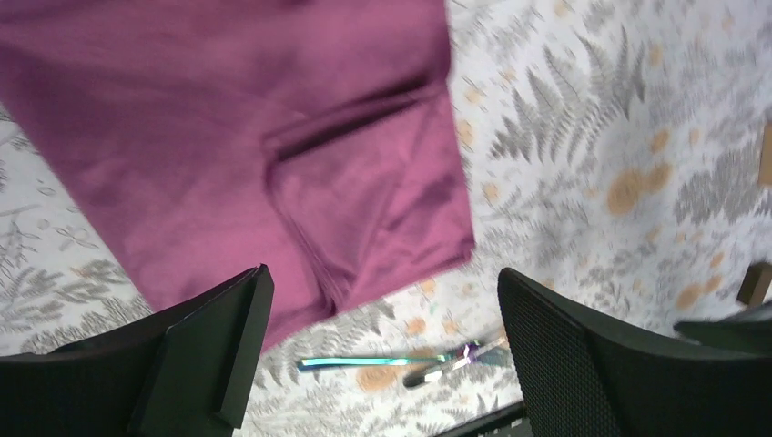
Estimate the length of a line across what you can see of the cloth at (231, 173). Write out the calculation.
Actual size ≈ 25.6 cm
Opposite edges: (56, 173), (462, 173)
Size in the image = 462 − 56 = 406 px
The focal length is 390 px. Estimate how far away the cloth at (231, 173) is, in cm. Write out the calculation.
Distance = focal length × actual size ÷ size in the image = 390 × 25.6 ÷ 406 = 24.6 cm
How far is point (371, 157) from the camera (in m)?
0.273
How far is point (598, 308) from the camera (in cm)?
43.2
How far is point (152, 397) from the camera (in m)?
0.074
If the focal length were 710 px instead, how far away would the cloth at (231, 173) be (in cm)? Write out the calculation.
Distance = focal length × actual size ÷ size in the image = 710 × 25.6 ÷ 406 = 44.8 cm
